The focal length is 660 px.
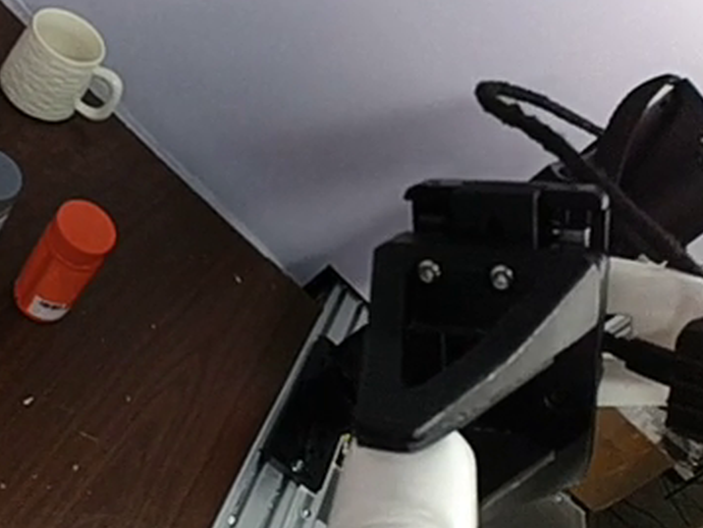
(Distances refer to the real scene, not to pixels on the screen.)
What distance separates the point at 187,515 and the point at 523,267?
44.0cm

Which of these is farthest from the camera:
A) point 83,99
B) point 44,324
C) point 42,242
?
point 83,99

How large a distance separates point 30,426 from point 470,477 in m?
0.44

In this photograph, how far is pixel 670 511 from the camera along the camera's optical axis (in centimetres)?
301.7

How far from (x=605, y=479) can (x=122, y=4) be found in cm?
94.4

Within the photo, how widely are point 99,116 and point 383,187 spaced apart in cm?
34.3

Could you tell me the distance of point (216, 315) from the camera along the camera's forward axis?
686mm

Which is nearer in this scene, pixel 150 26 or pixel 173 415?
pixel 173 415

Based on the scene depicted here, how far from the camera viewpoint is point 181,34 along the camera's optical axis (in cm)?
75.3

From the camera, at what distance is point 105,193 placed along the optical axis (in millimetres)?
670

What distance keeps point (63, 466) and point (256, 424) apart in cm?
20.9

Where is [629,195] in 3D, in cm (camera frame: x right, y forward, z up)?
(10.9, 24.3, 2.7)

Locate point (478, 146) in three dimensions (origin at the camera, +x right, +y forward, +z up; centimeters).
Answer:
(14.3, 73.2, 13.3)

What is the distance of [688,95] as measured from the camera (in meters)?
0.23

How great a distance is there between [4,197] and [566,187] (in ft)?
1.33

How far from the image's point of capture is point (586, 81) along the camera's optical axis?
665 millimetres

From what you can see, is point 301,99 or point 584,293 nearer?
point 584,293

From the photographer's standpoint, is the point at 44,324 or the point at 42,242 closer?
the point at 42,242

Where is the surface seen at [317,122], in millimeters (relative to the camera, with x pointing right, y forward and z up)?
(-41, 767, 166)

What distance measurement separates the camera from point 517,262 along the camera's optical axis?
0.18m

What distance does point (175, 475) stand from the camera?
533 mm

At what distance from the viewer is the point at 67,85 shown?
25.19 inches

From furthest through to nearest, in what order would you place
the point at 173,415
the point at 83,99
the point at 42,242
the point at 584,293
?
the point at 83,99
the point at 173,415
the point at 42,242
the point at 584,293
